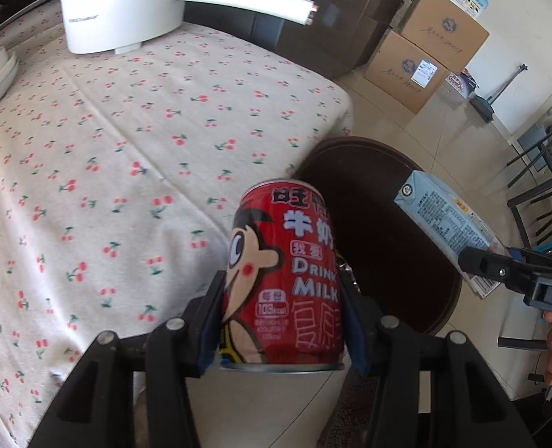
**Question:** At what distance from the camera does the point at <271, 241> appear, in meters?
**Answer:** That's 0.094 meters.

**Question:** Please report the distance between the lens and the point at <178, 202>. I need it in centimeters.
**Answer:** The point at <178, 202> sits about 15.9 centimeters away.

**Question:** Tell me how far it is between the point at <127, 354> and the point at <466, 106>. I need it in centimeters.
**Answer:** Approximately 244.5 centimeters.

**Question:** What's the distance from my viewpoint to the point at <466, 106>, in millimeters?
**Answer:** 1453 millimeters from the camera.

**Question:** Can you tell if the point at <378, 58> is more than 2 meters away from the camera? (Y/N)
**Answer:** N.

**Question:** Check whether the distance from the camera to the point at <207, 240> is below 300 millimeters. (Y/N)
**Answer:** Y.

